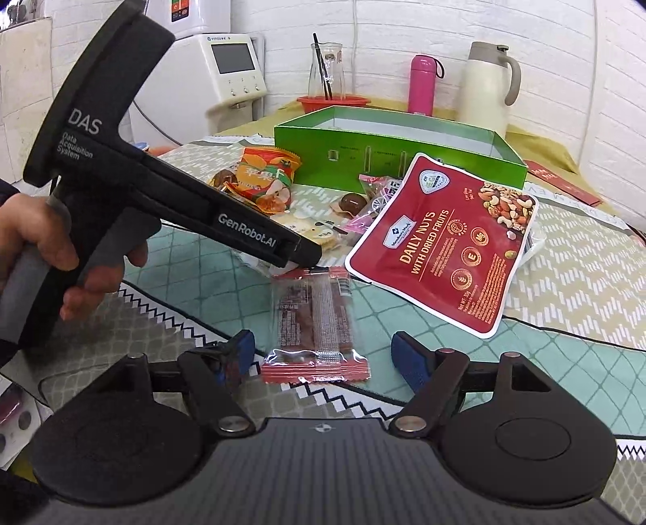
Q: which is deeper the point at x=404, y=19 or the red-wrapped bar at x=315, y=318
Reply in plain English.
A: It's the point at x=404, y=19.
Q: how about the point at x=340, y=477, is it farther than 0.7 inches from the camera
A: yes
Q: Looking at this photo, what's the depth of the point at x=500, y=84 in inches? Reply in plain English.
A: Around 19 inches.
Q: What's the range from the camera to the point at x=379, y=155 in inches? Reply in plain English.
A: 11 inches or so.
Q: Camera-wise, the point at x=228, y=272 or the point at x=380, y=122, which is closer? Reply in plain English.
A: That's the point at x=228, y=272.
